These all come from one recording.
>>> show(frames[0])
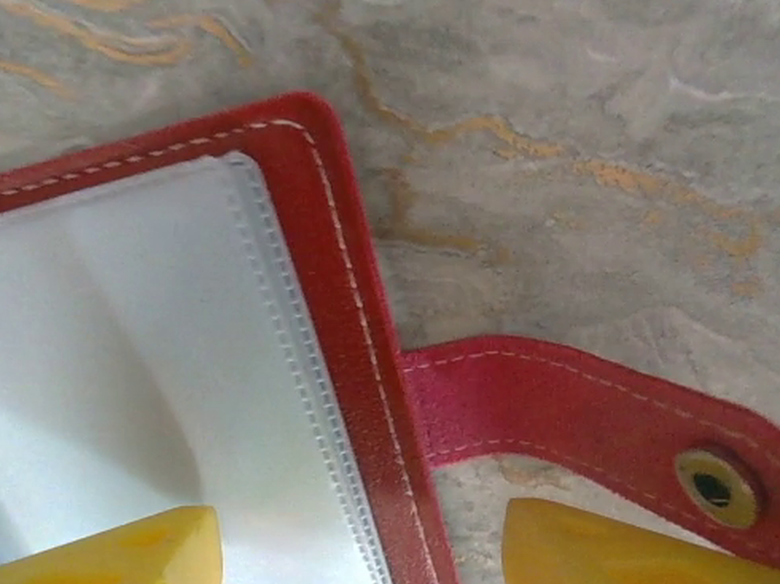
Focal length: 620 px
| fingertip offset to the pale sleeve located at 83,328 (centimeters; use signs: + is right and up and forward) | (-4.2, 2.8, 1.2) |
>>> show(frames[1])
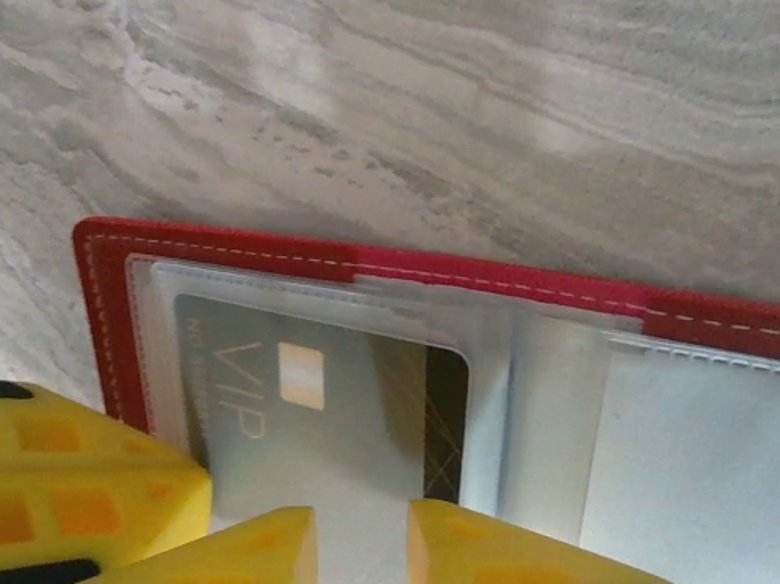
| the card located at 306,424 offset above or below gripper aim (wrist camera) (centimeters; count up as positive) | 0.8 |
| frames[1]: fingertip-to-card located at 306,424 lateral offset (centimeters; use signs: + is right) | -0.9 |
